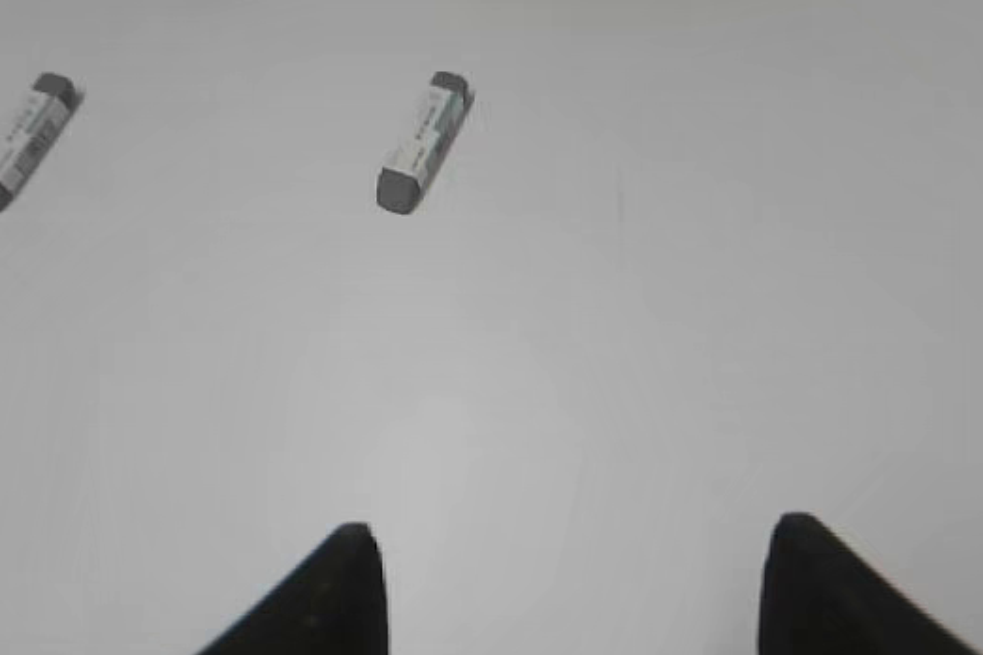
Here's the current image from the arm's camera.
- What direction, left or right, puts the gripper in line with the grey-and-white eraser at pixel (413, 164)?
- Left.
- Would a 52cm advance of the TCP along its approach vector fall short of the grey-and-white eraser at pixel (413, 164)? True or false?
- False.
